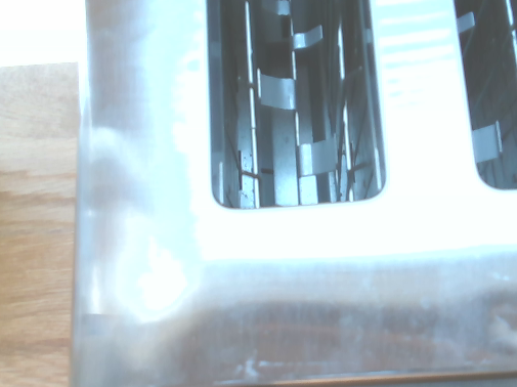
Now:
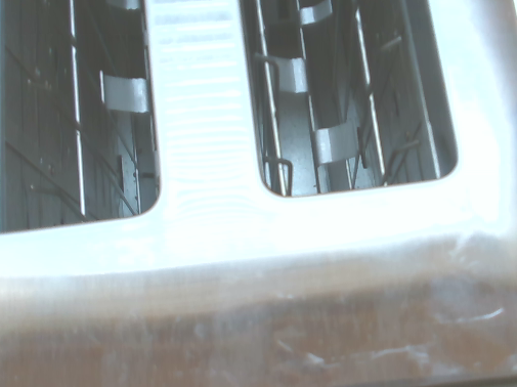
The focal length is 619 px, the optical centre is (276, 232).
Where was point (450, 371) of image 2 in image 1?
out of view
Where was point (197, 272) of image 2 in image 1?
[421, 252]
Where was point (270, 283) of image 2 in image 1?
[488, 265]
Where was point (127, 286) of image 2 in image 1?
[360, 260]
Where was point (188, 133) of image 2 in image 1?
[411, 130]
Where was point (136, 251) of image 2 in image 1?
[367, 230]
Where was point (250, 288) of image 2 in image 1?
[469, 268]
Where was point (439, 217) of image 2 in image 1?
out of view
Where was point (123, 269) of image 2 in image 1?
[356, 245]
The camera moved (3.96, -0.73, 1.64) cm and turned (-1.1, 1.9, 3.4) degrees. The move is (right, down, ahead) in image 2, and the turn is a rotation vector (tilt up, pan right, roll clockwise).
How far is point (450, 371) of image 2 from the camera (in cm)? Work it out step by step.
In image 1: out of view, so can't triangulate
Depth by eye ≈ 10.7 cm
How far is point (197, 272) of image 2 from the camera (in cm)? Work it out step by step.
In image 1: (421, 252)
Lens distortion: small
Without the rotation = (421, 252) rotated by (1.1, -1.9, -3.4) degrees = (400, 232)
Parallax in x = 400 - 197 = 203 px
Pixels from centre = 400 - 276 = 124 px
Depth = (focal length * move right - pixels from centre * move ahead) / parallax = (619 * 3.96 - 124 * 1.64) / 203 = (2451.24 - 203.36) / 203 = 2247.88 / 203 = 11.1 cm
